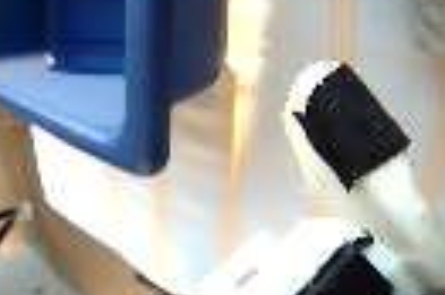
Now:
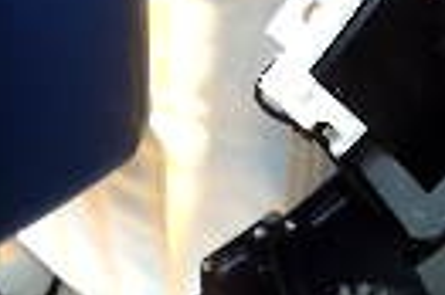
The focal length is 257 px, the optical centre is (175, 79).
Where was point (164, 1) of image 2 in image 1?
out of view
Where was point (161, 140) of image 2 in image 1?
[234, 70]
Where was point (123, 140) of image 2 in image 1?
[216, 63]
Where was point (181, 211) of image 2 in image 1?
[246, 131]
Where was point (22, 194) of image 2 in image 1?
[175, 73]
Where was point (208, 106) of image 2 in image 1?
[274, 42]
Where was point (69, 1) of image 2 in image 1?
out of view
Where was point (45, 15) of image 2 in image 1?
out of view
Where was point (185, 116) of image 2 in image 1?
[255, 51]
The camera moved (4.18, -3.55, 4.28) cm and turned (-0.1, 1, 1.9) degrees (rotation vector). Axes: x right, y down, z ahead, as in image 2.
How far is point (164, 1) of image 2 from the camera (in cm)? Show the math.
Match in image 1: out of view, so can't triangulate
Depth by eye ≈ 10.8 cm
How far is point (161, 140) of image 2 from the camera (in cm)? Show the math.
Match in image 1: (234, 70)
Lens distortion: small
Without the rotation = (234, 70) rotated by (0.1, -1, -1.9) degrees = (229, 68)
Parallax in y = 68 - 140 = -72 px
Pixels from centre = 68 - 79 = -11 px
Depth = (focal length · move down - pixels from centre · move ahead) / parallax = (257 · (-3.55) - (-11) · 4.28) / (-72) = (-912.35 - (-47.08)) / (-72) = -865.27 / (-72) = 12.0 cm
